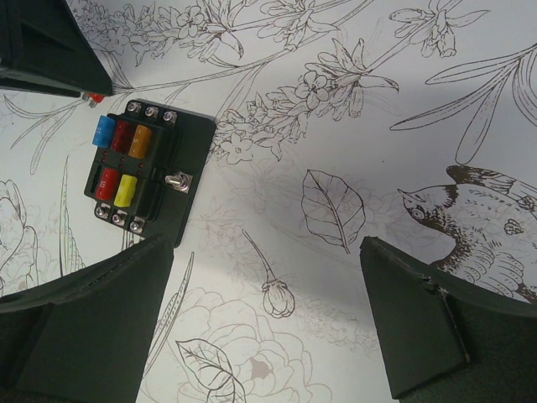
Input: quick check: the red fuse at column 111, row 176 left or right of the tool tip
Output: left
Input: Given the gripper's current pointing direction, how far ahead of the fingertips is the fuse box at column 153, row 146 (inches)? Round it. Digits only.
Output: 3
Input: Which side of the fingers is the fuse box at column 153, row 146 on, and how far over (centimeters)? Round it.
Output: 6 left
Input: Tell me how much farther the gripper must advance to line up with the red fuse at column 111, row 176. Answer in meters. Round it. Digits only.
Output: 0.06
